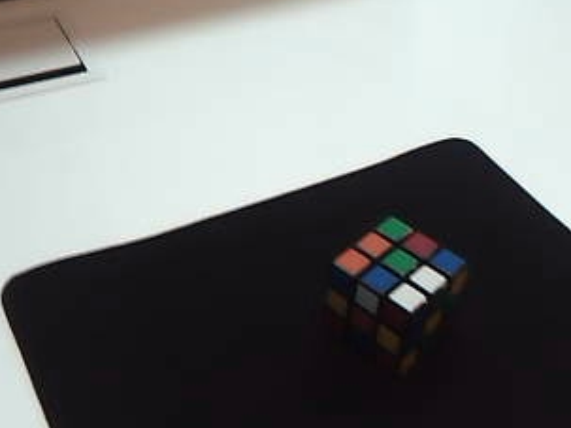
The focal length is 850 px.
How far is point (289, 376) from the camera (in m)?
0.492
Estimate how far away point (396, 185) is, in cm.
62.2
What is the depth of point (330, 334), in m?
0.516
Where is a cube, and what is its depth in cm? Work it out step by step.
Pixel: (394, 283)
Opposite edges: (355, 347), (425, 233)
Apparent size = sqrt((425 - 355)**2 + (347 - 233)**2) = 134 px
Actual size ~ 7.8 cm
Distance from the camera = focal length * actual size / apparent size = 850 * 7.8 / 134 = 49.5 cm
